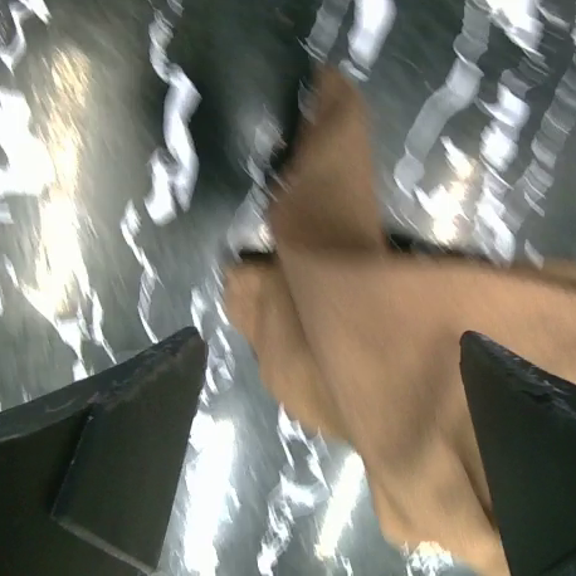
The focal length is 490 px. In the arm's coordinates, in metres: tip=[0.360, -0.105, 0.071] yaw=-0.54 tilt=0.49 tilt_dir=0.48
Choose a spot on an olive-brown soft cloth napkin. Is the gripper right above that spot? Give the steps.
Olive-brown soft cloth napkin: pixel (354, 325)
Where the gripper would land: (303, 277)
Error right in the image: about 0.019 m
Error up in the image: about -0.021 m
Image right, in the arm's axes = (cos(yaw), sin(yaw)) = (cos(-0.54), sin(-0.54)) = (0.858, -0.514)
Image up, in the arm's axes = (-sin(yaw), cos(yaw)) = (0.514, 0.858)
Move = error right * image right + error up * image up = 0.019 * (0.858, -0.514) + (-0.021) * (0.514, 0.858) = (0.006, -0.028) m
Goal = tip + move = (0.360, -0.105) + (0.006, -0.028) = (0.366, -0.133) m
Distance to move = sqrt(0.006^2 + (-0.028)^2) = 0.029 m
Lined up (within 0.02 m)? 0.029 >= 0.02, so no
